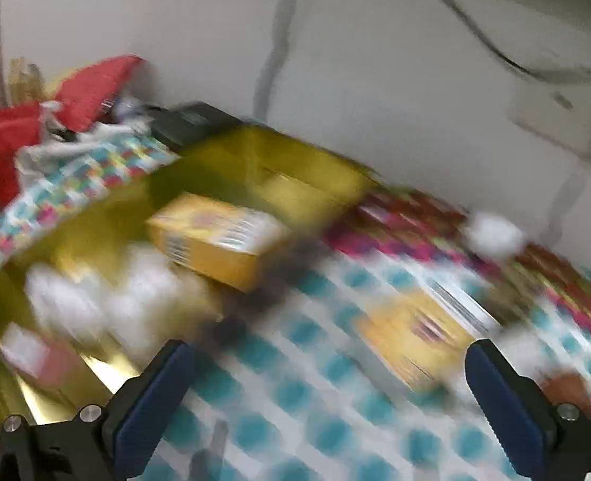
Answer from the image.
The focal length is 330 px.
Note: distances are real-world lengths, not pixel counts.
est. distance pixel 459,461 to pixel 426,351: 7.4 centimeters.
pixel 263,457 z distance from camera: 14.8 centimeters.
which nearer pixel 426,351 or pixel 466,297: Pixel 426,351.
pixel 590,135 depth from viewpoint: 20.8 centimeters.
